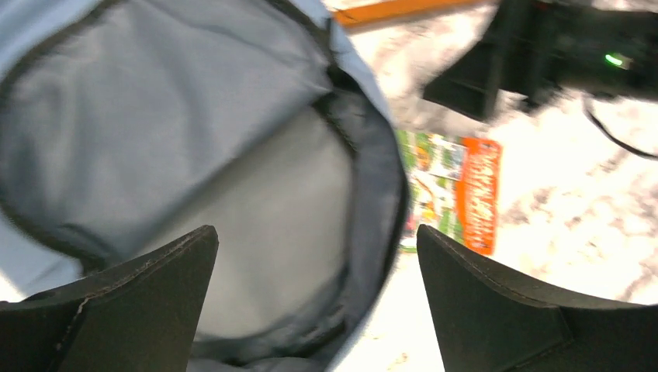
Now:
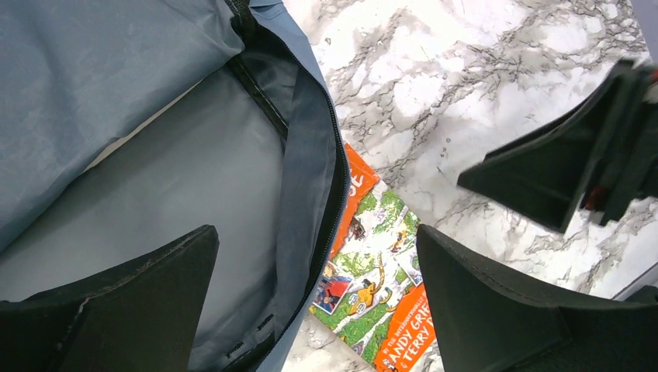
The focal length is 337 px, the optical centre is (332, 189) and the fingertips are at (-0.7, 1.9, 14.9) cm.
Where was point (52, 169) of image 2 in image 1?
[186, 181]
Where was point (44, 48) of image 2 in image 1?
[188, 92]
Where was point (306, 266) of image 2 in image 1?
[376, 267]
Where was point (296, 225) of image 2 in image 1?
[366, 233]
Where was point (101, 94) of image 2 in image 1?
[224, 125]
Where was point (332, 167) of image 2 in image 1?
[396, 187]
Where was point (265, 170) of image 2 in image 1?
[339, 184]
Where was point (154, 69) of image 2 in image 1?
[264, 105]
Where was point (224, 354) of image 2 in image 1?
[301, 335]
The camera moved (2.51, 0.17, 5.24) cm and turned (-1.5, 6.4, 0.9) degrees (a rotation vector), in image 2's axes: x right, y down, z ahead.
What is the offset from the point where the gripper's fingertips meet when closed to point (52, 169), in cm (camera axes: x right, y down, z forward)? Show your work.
Same point in image 1: (186, 181)
Lens distortion: small
With the camera's turn undone = (186, 181) rotated by (1.5, -6.4, -0.9) degrees = (138, 174)
Disparity in x = 138 − 52 = 86 px
Pixels from centre = 138 − 332 = -194 px
Depth = (focal length × move right − pixels from centre × move ahead) / disparity = (337 × 2.51 − (-194) × 5.24) / 86 = (845.87 − (-1016.56)) / 86 = 1862.43 / 86 = 21.7 cm
Right of the camera ≈ -18.3 cm
Down from the camera ≈ -1.3 cm
Offset = (right, down, depth) − fingertips = (-18.3, -1.3, 21.7) − (-0.7, 1.9, 14.9) = (-17.6, -3.2, 6.8) cm
Between the fingers? no
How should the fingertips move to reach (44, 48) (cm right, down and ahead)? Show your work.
Same point in image 1: (188, 92)
Lens distortion: small
With the camera's turn undone = (188, 92) rotated by (1.5, -6.4, -0.9) degrees = (138, 79)
Disparity in x = 138 − 44 = 94 px
Pixels from centre = 138 − 332 = -194 px
Depth = (focal length × move right − pixels from centre × move ahead) / disparity = (337 × 2.51 − (-194) × 5.24) / 94 = (845.87 − (-1016.56)) / 94 = 1862.43 / 94 = 19.8 cm
Right of the camera ≈ -17.1 cm
Down from the camera ≈ -8.5 cm
Offset = (right, down, depth) − fingertips = (-17.1, -8.5, 19.8) − (-0.7, 1.9, 14.9) = (-16.4, -10.4, 4.9) cm
Between the fingers? no
